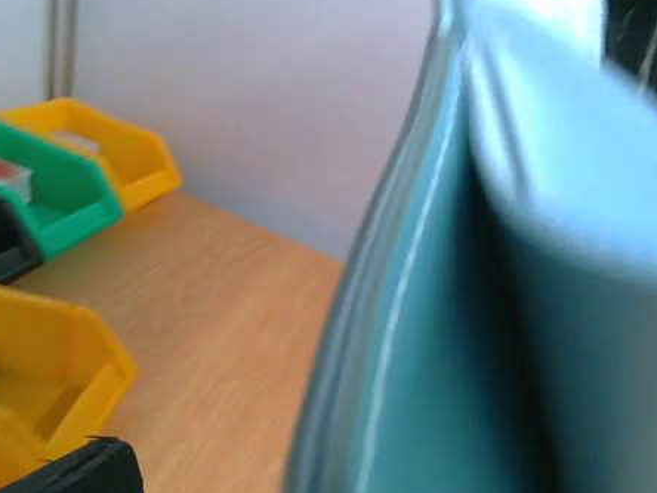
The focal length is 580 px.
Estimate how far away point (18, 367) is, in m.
0.47
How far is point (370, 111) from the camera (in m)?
0.74
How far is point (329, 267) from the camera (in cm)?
76.9
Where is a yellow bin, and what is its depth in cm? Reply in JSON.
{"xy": [135, 159], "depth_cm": 75.2}
